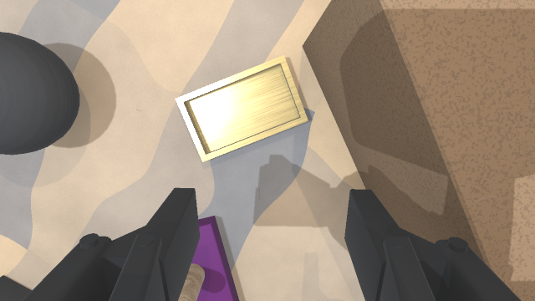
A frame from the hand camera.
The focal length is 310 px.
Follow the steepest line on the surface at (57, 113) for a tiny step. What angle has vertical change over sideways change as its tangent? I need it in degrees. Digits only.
77
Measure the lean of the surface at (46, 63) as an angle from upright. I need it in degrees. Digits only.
13
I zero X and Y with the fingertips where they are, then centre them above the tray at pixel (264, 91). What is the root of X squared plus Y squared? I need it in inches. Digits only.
1.6
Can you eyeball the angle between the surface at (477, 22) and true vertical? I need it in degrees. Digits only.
90
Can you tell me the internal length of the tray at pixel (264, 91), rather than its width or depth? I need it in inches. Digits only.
2.6
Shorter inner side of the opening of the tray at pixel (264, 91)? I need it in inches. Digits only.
1.4
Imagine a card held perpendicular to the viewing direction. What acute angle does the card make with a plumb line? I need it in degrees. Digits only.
81
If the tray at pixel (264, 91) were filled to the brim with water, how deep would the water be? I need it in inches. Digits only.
0.3
